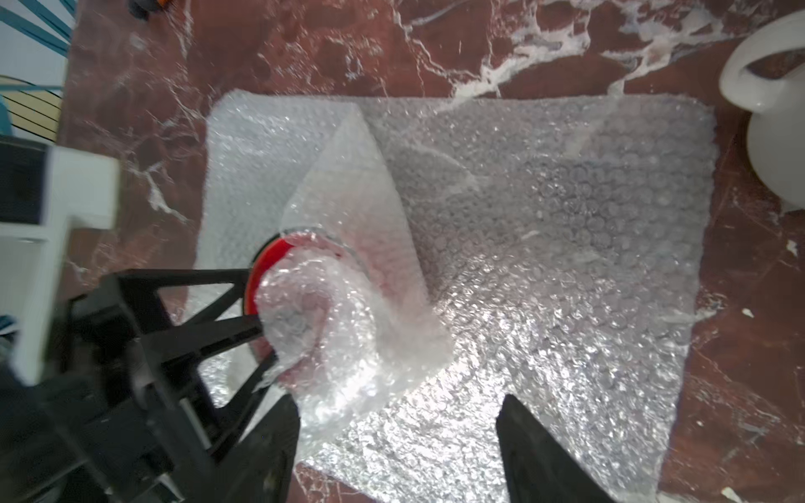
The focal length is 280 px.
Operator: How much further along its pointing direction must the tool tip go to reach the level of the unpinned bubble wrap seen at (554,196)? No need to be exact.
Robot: 129 mm
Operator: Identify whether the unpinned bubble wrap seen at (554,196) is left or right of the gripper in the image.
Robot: right
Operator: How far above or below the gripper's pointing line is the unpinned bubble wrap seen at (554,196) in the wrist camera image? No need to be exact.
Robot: up 30 mm
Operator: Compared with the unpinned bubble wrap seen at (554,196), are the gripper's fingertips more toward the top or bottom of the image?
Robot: bottom
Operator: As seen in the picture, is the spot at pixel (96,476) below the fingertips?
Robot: yes
